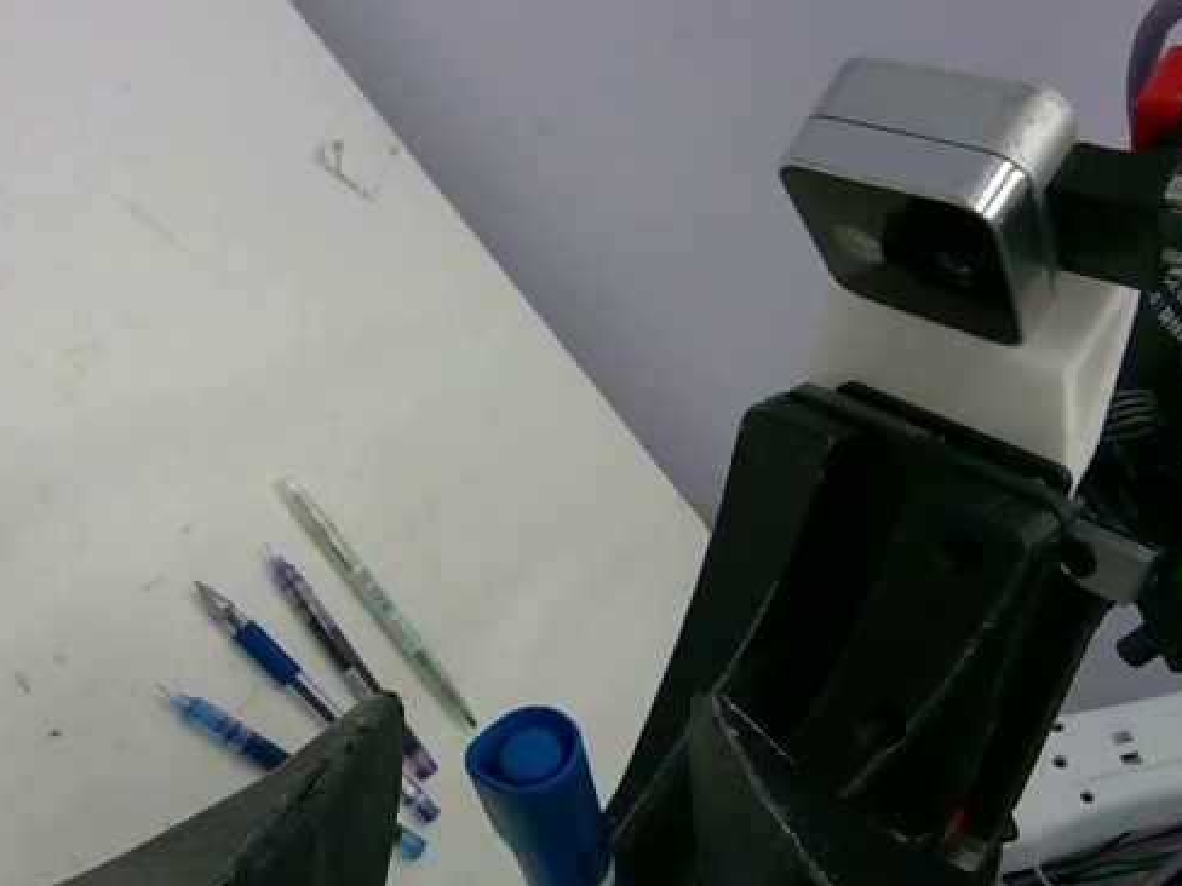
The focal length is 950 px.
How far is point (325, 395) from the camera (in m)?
0.490
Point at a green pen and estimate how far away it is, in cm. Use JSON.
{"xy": [323, 531], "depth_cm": 43.9}
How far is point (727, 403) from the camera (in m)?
0.727
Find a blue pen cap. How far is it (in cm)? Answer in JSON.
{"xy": [529, 766], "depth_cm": 13.2}
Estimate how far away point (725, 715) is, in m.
0.128
